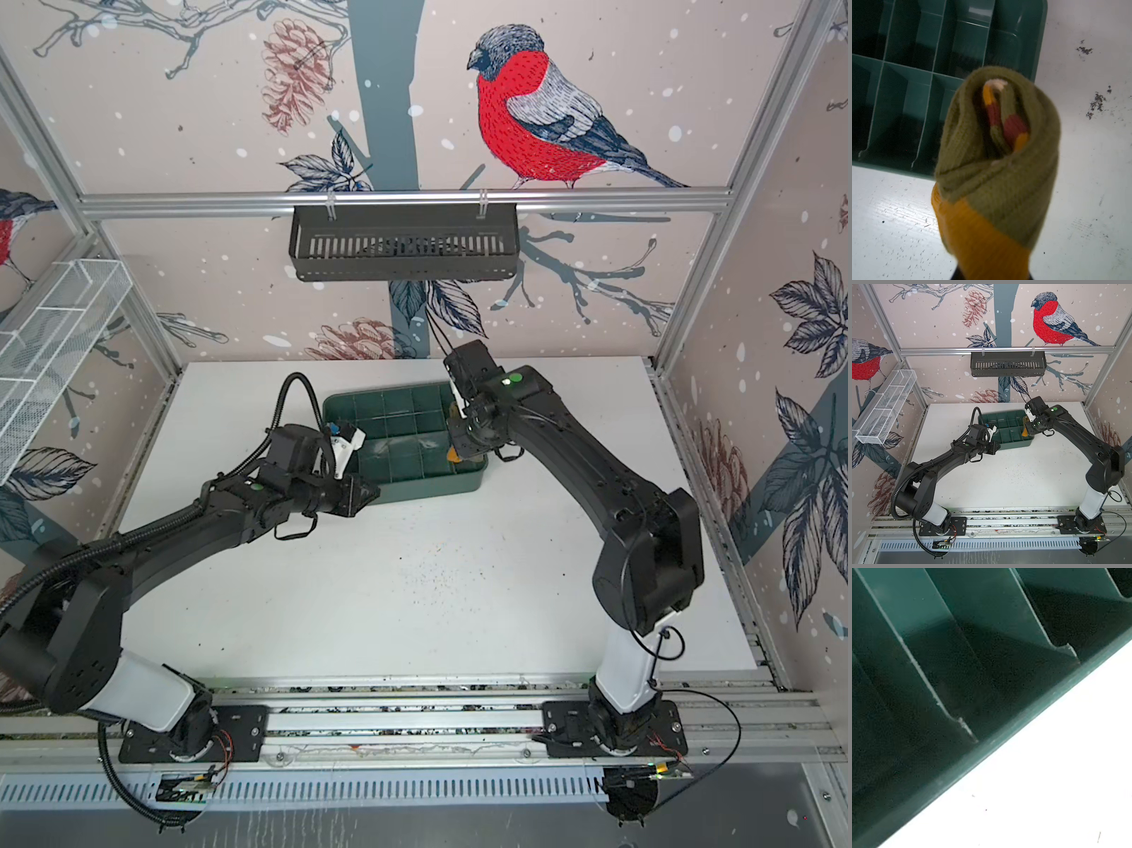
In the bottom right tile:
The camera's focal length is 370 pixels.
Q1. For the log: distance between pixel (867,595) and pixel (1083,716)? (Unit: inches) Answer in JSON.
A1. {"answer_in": 6.4}

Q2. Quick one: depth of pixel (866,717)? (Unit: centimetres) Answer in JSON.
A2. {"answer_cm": 19.9}

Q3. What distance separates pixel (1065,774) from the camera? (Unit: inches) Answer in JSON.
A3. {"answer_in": 9.6}

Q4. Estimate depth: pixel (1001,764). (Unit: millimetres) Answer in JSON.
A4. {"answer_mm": 228}

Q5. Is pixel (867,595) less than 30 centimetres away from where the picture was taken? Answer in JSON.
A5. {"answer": true}

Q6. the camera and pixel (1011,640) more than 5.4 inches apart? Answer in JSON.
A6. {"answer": true}

